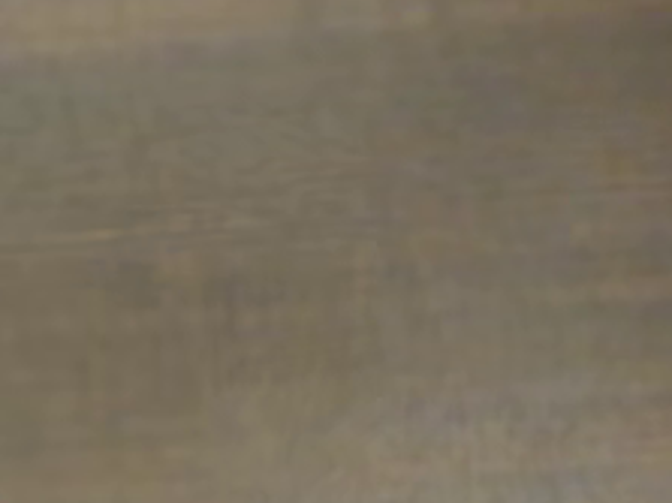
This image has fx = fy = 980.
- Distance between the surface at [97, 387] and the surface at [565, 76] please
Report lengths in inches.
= 10.2
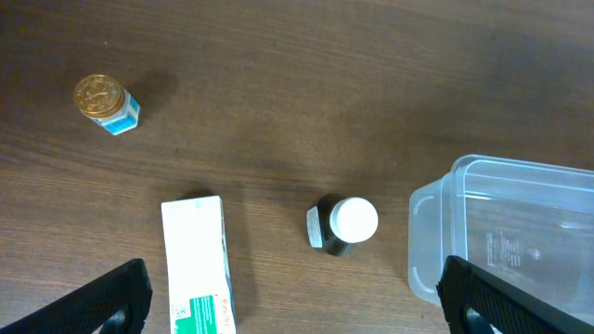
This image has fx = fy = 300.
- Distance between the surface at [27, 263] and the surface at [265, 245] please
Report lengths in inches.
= 8.3
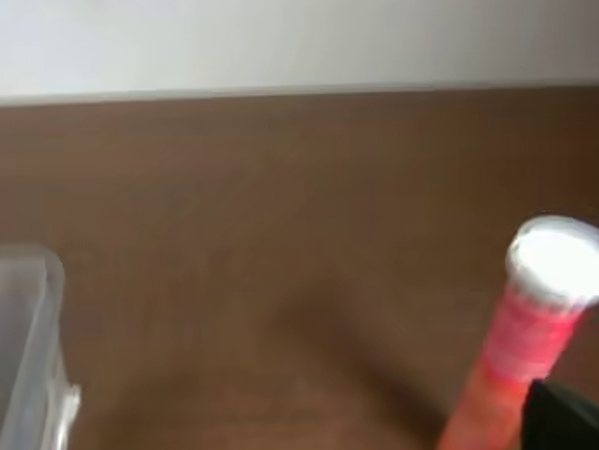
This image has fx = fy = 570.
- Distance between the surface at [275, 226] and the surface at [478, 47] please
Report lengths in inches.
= 13.7
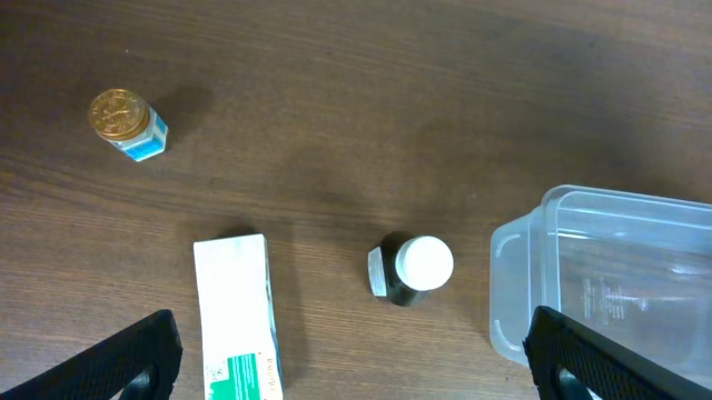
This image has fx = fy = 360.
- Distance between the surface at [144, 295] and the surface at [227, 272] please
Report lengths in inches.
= 3.0
